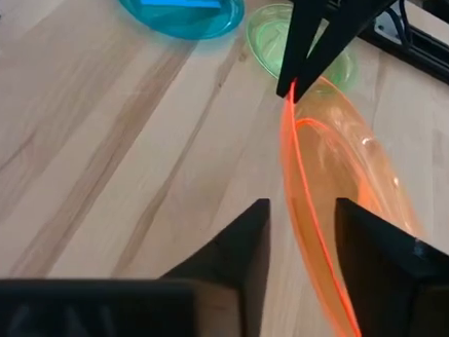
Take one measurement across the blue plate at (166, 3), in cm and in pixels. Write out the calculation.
True size ≈ 14.7 cm
Edges: (121, 3), (242, 3)
Size in the image = 242 - 121 = 121 px
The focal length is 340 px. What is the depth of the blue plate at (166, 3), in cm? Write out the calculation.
Distance = focal length * true size / size in the image = 340 * 14.7 / 121 = 41.3 cm
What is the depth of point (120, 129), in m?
0.30
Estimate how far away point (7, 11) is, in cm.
31.7
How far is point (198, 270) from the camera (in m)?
0.06
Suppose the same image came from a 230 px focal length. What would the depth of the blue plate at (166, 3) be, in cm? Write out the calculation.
Distance = focal length * true size / size in the image = 230 * 14.7 / 121 = 27.9 cm
